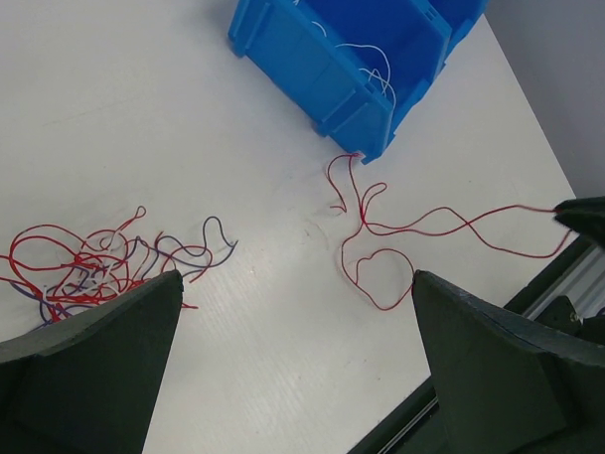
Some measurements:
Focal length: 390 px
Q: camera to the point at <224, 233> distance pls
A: 16.3 in.
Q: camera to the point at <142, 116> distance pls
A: 15.8 in.
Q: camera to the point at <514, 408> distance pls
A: 3.1 in.
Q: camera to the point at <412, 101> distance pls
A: 19.3 in.
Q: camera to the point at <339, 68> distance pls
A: 15.3 in.
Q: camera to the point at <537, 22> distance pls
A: 26.2 in.
